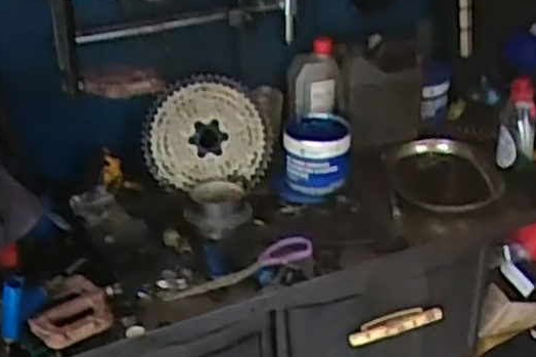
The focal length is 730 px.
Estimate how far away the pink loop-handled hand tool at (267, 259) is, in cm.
98.1
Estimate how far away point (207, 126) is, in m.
1.163
